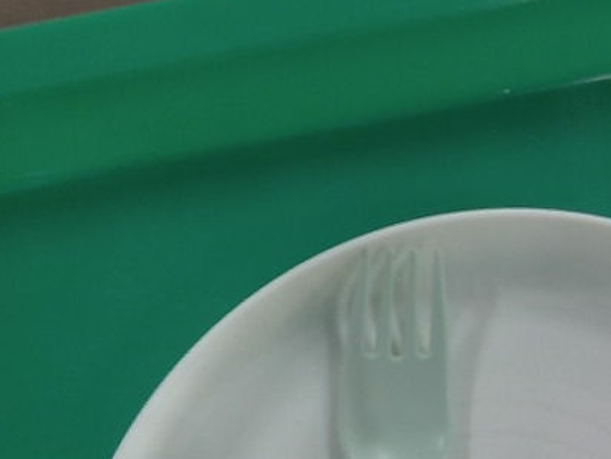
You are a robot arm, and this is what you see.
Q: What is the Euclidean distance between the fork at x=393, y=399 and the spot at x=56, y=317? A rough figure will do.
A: 8cm.
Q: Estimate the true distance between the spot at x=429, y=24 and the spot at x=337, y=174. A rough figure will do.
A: 4cm.
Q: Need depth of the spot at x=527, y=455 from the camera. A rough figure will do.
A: 15cm.
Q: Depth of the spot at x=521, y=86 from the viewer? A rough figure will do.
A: 17cm.
